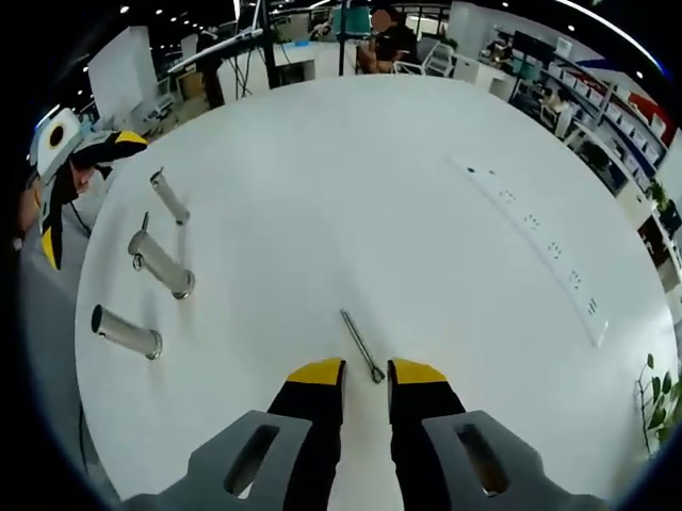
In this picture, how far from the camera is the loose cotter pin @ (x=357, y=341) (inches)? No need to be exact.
Looks like 5in.
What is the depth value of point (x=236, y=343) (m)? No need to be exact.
Around 0.13m.
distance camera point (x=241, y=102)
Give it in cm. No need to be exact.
Depth: 37cm.
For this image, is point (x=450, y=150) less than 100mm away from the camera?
No.
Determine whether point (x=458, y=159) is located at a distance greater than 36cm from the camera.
No.
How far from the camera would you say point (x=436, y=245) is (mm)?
It's roughly 176mm from the lens.
